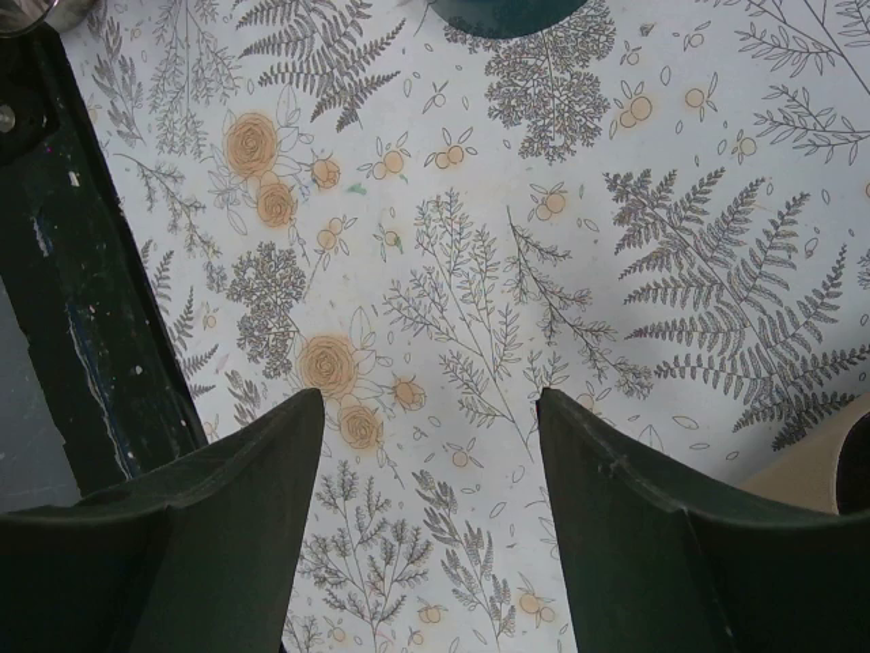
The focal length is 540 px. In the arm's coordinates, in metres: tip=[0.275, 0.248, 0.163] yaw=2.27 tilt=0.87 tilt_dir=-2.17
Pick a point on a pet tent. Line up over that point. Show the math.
Pet tent: at (823, 470)
Going straight down, the gripper lands at: (518, 356)
Error right in the image ≈ 0.122 m
Error up in the image ≈ -0.033 m
Image right, in the arm's axes = (cos(yaw), sin(yaw)) = (cos(2.27), sin(2.27)) = (-0.644, 0.765)
Image up, in the arm's axes = (-sin(yaw), cos(yaw)) = (-0.765, -0.644)
Move = error right · image right + error up · image up = 0.122 · (-0.644, 0.765) + (-0.033) · (-0.765, -0.644) = (-0.053, 0.115) m
Target = tip + move = (0.275, 0.248) + (-0.053, 0.115) = (0.222, 0.363) m
Distance to move = √((-0.053)² + 0.115²) = 0.127 m
Lined up already (within 0.02 m)? 0.127 ≥ 0.02, so no
